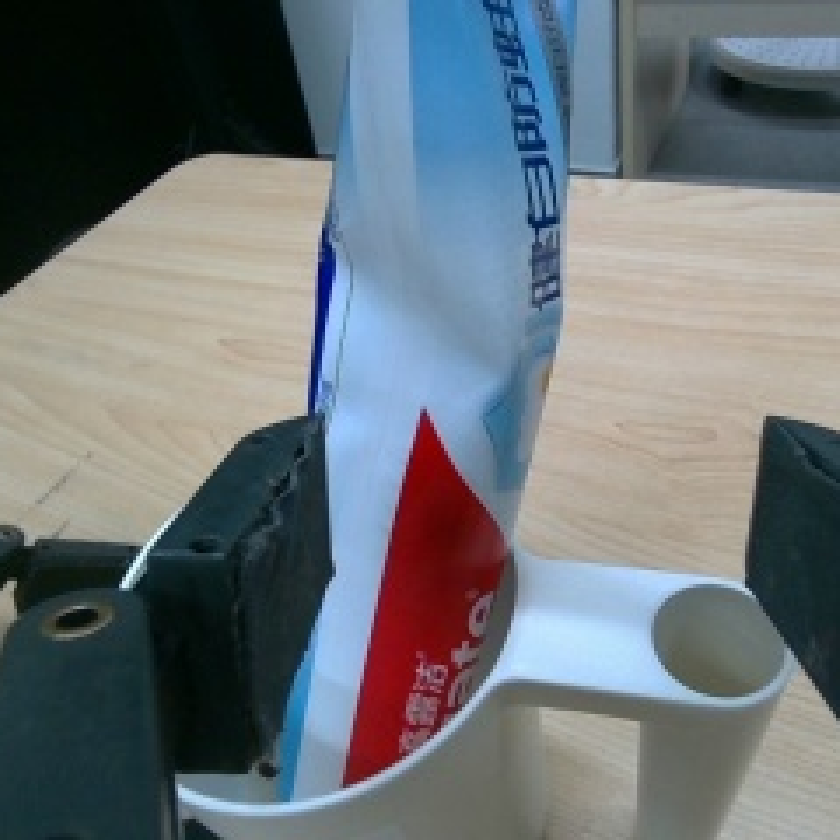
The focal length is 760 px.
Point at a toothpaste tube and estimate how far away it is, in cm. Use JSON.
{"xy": [442, 232], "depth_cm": 10.1}
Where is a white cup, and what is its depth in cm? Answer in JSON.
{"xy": [642, 645], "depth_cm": 11.7}
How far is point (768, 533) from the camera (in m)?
0.09
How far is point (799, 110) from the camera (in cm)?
177.3
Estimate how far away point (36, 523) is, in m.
0.30
